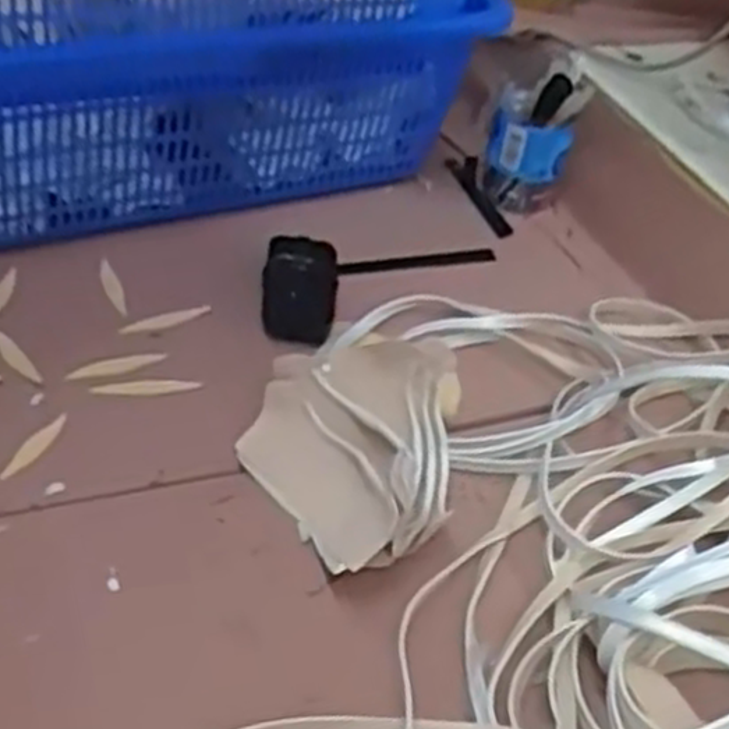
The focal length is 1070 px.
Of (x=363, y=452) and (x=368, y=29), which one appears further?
(x=368, y=29)

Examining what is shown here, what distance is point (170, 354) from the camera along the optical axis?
2.496ft

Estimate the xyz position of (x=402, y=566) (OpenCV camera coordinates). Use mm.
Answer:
(23, 119, 616)

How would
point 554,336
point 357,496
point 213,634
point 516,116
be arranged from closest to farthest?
1. point 213,634
2. point 357,496
3. point 554,336
4. point 516,116

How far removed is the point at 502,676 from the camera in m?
0.544

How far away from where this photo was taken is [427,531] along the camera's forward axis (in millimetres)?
625

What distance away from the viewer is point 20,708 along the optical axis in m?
0.523

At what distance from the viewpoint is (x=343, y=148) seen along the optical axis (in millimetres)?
929

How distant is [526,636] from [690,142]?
1.693ft

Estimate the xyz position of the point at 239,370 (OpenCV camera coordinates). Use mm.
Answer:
(-85, 6, 751)

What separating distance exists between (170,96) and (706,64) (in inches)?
19.30

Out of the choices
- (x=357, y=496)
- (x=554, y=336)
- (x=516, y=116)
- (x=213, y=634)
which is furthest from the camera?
(x=516, y=116)

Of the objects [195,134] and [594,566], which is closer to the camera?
[594,566]

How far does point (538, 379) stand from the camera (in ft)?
2.571

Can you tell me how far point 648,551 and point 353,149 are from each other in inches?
18.09

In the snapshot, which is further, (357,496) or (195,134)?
(195,134)

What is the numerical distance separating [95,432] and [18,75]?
0.780ft

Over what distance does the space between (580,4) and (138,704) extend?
37.52 inches

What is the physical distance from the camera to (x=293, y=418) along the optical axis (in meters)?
0.662

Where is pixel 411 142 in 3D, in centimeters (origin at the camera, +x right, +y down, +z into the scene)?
(4.3, -18.5, 94.7)

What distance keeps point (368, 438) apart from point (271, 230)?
0.291m

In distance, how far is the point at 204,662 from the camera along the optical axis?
0.559 m

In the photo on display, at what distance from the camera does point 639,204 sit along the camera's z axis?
36.37 inches
